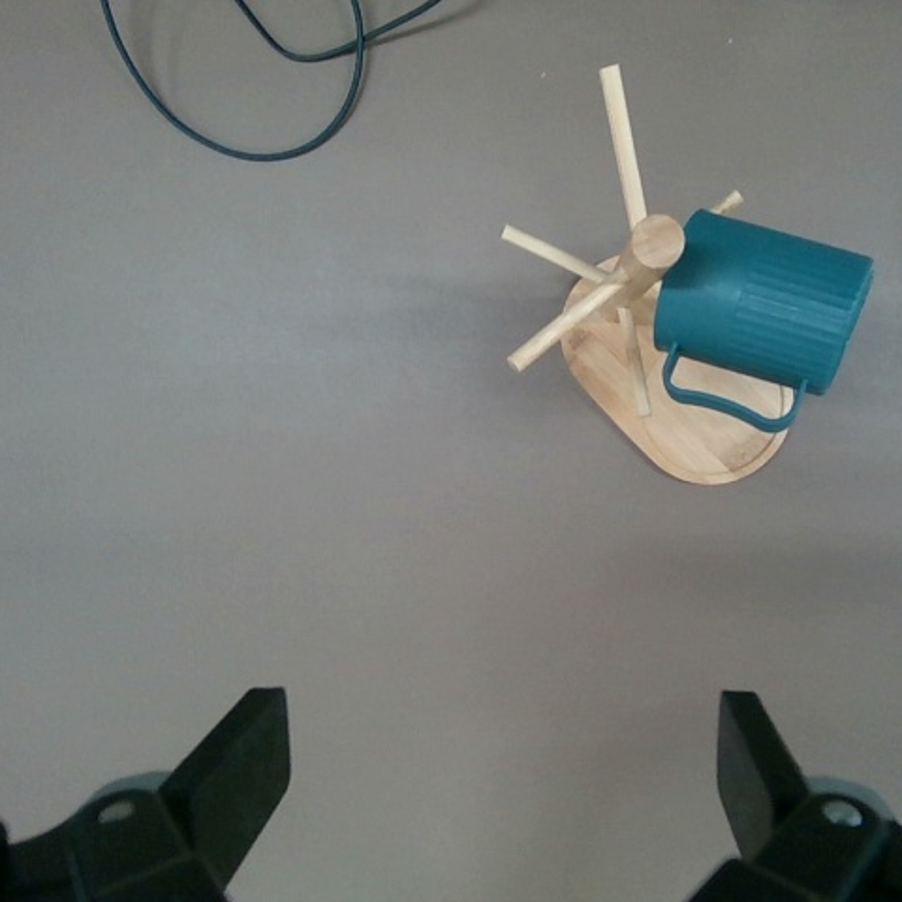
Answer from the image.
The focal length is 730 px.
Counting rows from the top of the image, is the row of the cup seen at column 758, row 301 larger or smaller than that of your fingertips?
smaller
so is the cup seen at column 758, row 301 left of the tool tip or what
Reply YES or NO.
NO
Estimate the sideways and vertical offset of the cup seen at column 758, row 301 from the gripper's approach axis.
right: 0.115 m, up: 0.123 m
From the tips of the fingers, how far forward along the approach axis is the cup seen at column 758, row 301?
0.213 m
